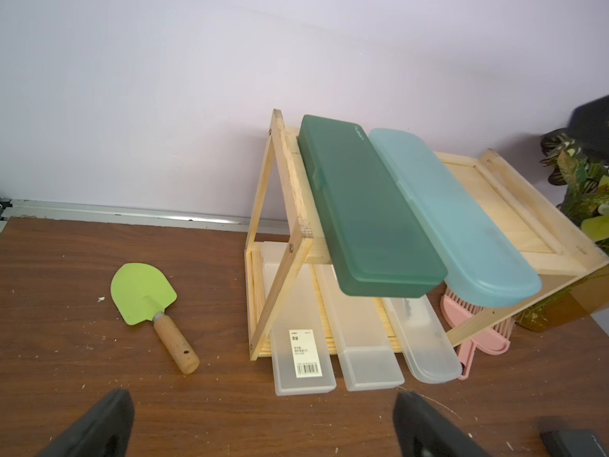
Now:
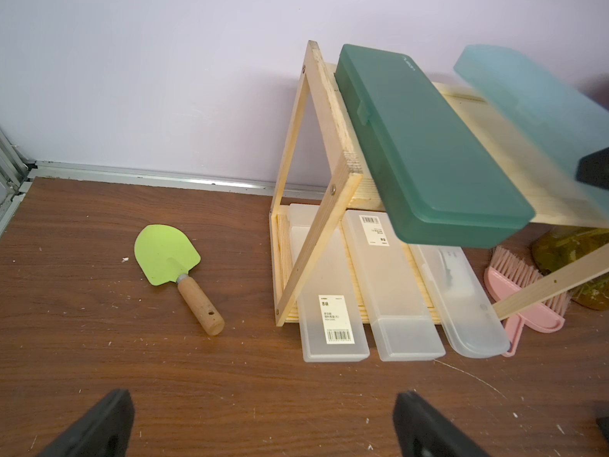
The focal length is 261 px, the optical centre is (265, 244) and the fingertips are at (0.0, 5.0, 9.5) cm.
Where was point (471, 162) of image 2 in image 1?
[400, 227]
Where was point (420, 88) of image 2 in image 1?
[365, 157]
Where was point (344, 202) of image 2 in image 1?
[300, 259]
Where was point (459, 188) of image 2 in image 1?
[388, 252]
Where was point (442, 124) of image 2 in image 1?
[380, 192]
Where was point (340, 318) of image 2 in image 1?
[309, 351]
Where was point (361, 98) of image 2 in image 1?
[316, 166]
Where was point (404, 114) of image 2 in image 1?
[350, 184]
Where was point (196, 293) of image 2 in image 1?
[172, 332]
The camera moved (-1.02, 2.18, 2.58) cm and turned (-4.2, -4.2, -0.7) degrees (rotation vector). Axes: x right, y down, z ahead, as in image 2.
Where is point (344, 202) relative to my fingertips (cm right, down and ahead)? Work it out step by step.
Match in image 1: (300, 259)
Lens distortion: small, but non-square pixels can throw off triangulation
Depth ~ 16.6 cm
Right of the camera ~ 5.1 cm
Down from the camera ~ -2.5 cm
From the fingertips = (right, down, depth) - fingertips = (5.1, -2.5, 16.6) - (0.0, 5.0, 9.5) = (5.1, -7.5, 7.1) cm
Between the fingers? no
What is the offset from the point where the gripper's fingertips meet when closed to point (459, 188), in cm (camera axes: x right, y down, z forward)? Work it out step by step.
Match in image 1: (388, 252)
Lens distortion: small
Corrected for the turn = (388, 252) rotated by (4.2, 4.2, 0.7) degrees = (412, 234)
Disparity in x = 412 - 459 = -47 px
Pixels from centre = 412 - 265 = 147 px
Depth = (focal length * move right - pixels from centre * move ahead) / disparity = (261 * (-1.02) - 147 * 2.58) / (-47) = (-266.22 - 379.26) / (-47) = -645.48 / (-47) = 13.7 cm
Right of the camera = (x - centre x) * depth / focal length = (459 - 265) * 13.7 / 261 = 10.2 cm
Down from the camera = (y - centre y) * depth / focal length = (188 - 244) * 13.7 / 261 = -2.9 cm
From the fingertips = (right, down, depth) - fingertips = (10.2, -2.9, 13.7) - (0.0, 5.0, 9.5) = (10.2, -7.9, 4.2) cm
Between the fingers? no
